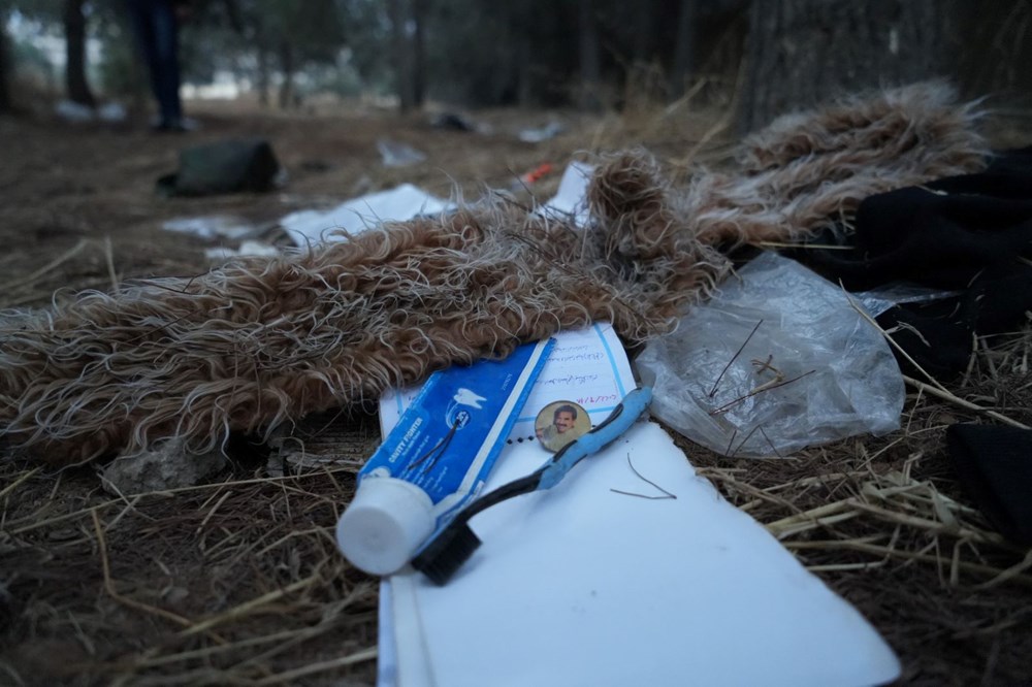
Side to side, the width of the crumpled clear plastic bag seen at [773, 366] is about 7in.
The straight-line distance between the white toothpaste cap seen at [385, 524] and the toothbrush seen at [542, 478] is 4in.
